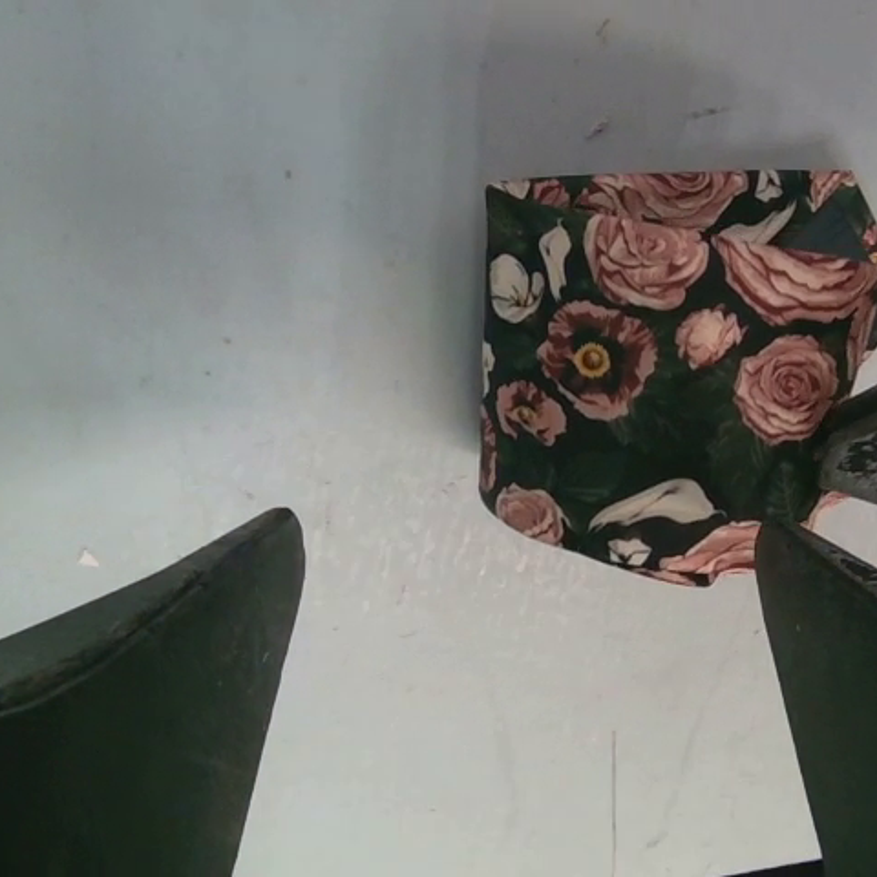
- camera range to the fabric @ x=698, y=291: 15 cm
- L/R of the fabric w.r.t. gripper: Right
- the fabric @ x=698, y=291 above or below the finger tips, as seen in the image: Above
